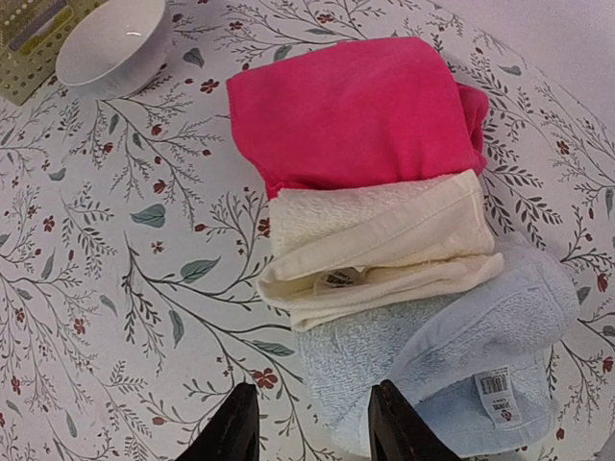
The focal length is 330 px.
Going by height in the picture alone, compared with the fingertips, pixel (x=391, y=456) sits lower.
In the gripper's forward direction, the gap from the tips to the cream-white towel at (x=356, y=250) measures 78 mm.
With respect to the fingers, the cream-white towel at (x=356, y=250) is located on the right.
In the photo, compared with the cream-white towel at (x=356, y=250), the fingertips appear lower.
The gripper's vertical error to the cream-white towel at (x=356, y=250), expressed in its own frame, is 9 mm up.
